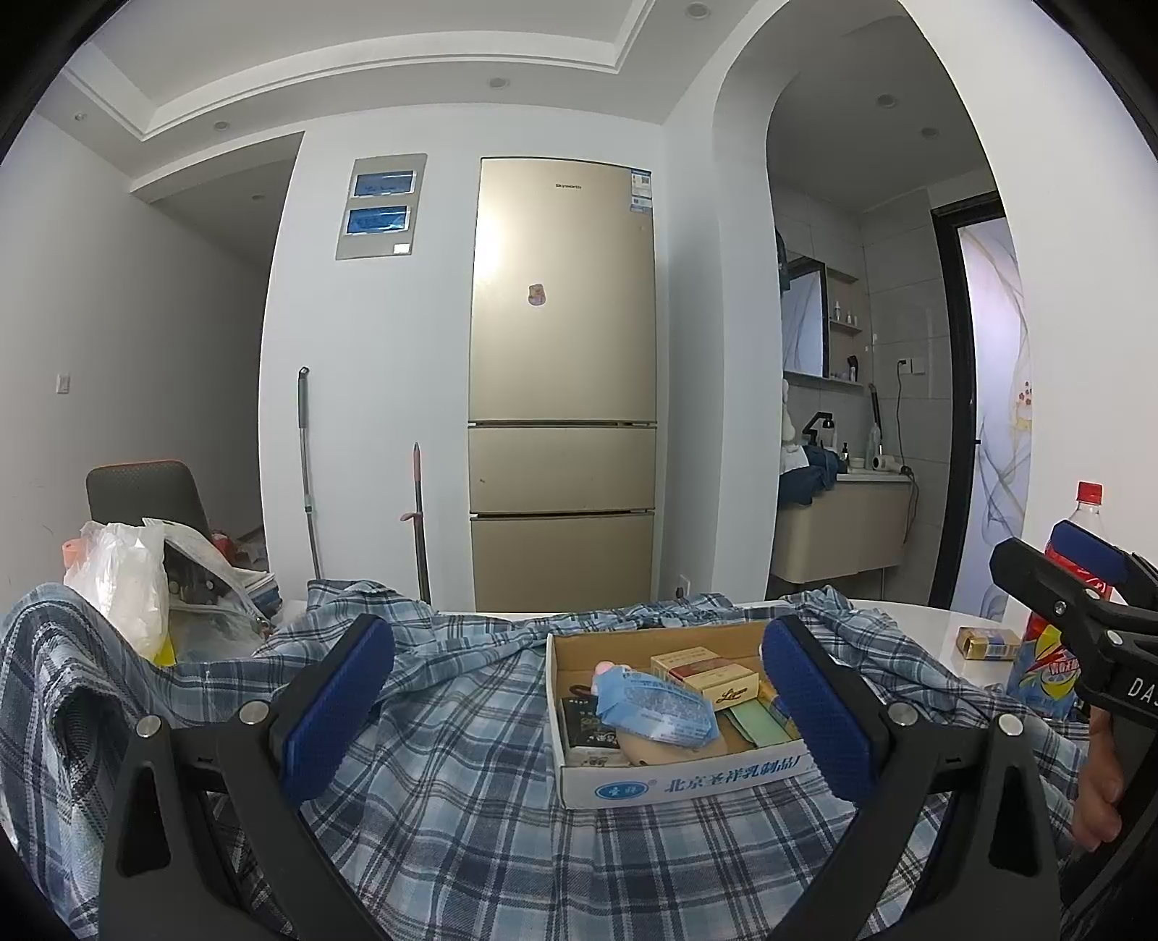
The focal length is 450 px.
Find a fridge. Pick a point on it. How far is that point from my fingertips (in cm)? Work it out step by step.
Where the fingertips would meet: at (578, 604), depth ≈ 13.1 cm
Fridge: at (561, 436), depth ≈ 119.7 cm
Forward = object depth - fingertip depth = 119.7 - 13.1 = 106.6 cm
Right of the fingertips ≈ -4.8 cm
Down from the fingertips ≈ -17.5 cm
Total distance = √(forward² + right² + down²) = √(106.6² + (-4.8)² + (-17.5)²) = 108.1 cm
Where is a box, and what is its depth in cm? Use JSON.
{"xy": [701, 671], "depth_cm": 33.7}
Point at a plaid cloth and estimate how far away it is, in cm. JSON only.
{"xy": [440, 815], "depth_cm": 20.3}
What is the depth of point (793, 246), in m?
1.78
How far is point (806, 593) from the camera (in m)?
0.56
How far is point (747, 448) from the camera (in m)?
1.40
